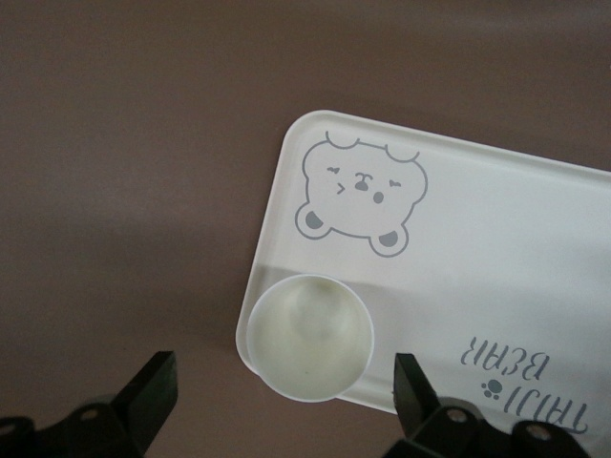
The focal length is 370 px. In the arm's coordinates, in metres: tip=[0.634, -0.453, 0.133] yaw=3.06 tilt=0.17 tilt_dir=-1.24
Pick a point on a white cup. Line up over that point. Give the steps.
White cup: at (310, 326)
Where the gripper would land: (308, 320)
Offset right in the image ≈ 0.002 m
Offset up in the image ≈ -0.005 m
Image right, in the arm's axes = (cos(yaw), sin(yaw)) = (cos(3.06), sin(3.06)) = (-0.997, 0.082)
Image up, in the arm's axes = (-sin(yaw), cos(yaw)) = (-0.082, -0.997)
Move = offset right × image right + offset up × image up = 0.002 × (-0.997, 0.082) + (-0.005) × (-0.082, -0.997) = (-0.002, 0.005) m
Goal = tip + move = (0.634, -0.453) + (-0.002, 0.005) = (0.632, -0.448) m
Distance to move = √((-0.002)² + 0.005²) = 0.005 m
Lined up to begin with (within 0.02 m)? 0.005 < 0.02, so yes
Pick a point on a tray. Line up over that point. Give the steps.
Tray: at (472, 247)
Where the gripper would land: (308, 320)
Offset right in the image ≈ 0.133 m
Offset up in the image ≈ 0.057 m
Image right, in the arm's axes = (cos(yaw), sin(yaw)) = (cos(3.06), sin(3.06)) = (-0.997, 0.082)
Image up, in the arm's axes = (-sin(yaw), cos(yaw)) = (-0.082, -0.997)
Move = offset right × image right + offset up × image up = 0.133 × (-0.997, 0.082) + 0.057 × (-0.082, -0.997) = (-0.137, -0.046) m
Goal = tip + move = (0.634, -0.453) + (-0.137, -0.046) = (0.497, -0.499) m
Distance to move = √((-0.137)² + (-0.046)²) = 0.145 m
Lined up to begin with (within 0.02 m)? 0.145 ≥ 0.02, so no
